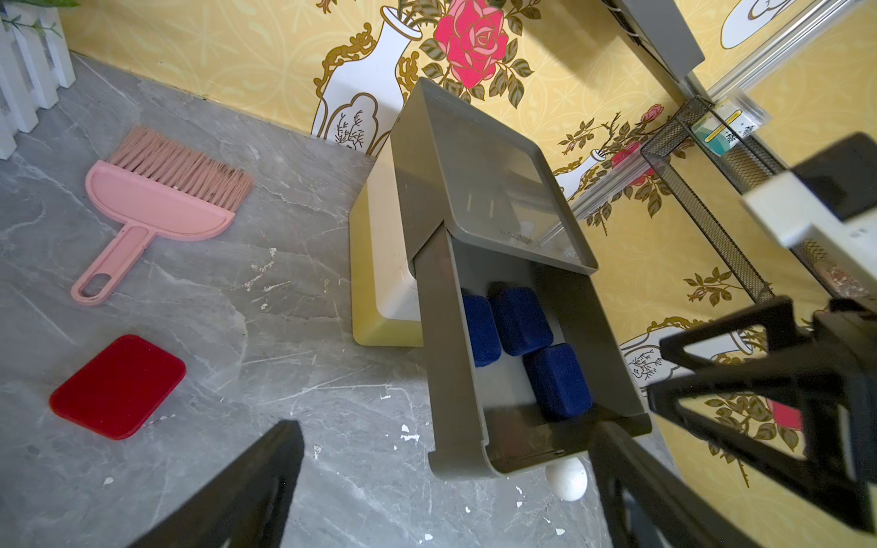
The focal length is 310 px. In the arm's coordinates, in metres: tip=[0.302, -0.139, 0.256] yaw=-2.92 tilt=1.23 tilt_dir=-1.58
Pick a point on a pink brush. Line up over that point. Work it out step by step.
Pink brush: pixel (175, 195)
Spot straight below the gripper: (277, 500)
Gap right in the image ≈ -0.186 m
Gap up in the image ≈ 0.244 m
Image right, in the arm's axes = (cos(yaw), sin(yaw)) = (cos(-2.92), sin(-2.92)) = (-0.976, -0.220)
Image up, in the arm's axes = (-sin(yaw), cos(yaw)) = (0.220, -0.976)
Move = gap right · image right + gap up · image up = -0.186 · (-0.976, -0.220) + 0.244 · (0.220, -0.976) = (0.235, -0.197) m
Target = tip + move = (0.302, -0.139) + (0.235, -0.197) = (0.537, -0.336) m
Distance to move = √(0.235² + (-0.197)²) = 0.307 m
Lined up to begin with (within 0.02 m)? 0.307 ≥ 0.02, so no
